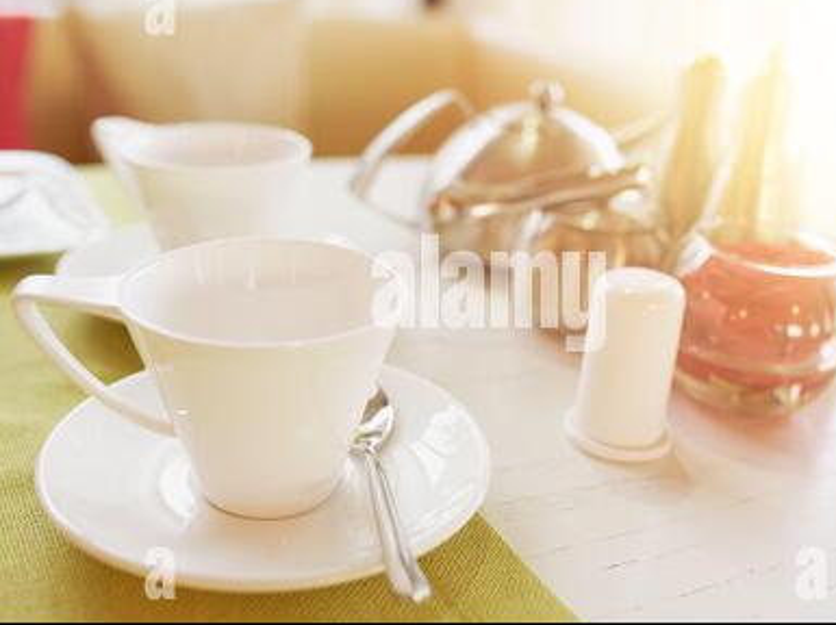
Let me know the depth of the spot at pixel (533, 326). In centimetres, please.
69.8 cm
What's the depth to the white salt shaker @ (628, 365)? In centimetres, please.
57.3 cm
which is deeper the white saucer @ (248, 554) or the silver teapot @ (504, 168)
The silver teapot
